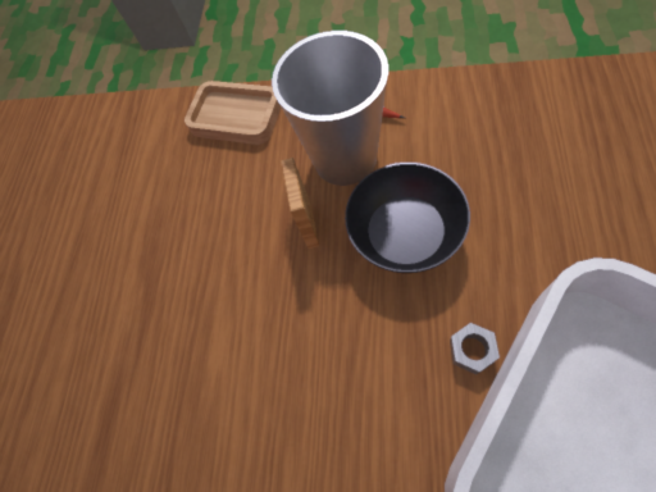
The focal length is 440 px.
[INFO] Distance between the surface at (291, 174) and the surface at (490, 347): 6.4 inches
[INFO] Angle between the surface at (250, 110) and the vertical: 90 degrees
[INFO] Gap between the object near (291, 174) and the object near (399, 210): 0.9 inches
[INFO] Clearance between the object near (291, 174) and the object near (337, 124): 0.6 inches
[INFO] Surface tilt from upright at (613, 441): 90 degrees
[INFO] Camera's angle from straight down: 25 degrees
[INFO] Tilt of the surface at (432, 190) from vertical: 37 degrees
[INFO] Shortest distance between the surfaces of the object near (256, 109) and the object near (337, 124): 1.7 inches
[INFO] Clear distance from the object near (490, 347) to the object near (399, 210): 1.6 inches
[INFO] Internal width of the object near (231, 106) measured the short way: 1.6 inches
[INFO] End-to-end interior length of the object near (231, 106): 2.6 inches
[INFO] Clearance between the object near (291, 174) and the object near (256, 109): 2.8 inches
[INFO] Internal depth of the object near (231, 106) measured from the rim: 0.3 inches
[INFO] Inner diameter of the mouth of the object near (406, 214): 3.1 inches
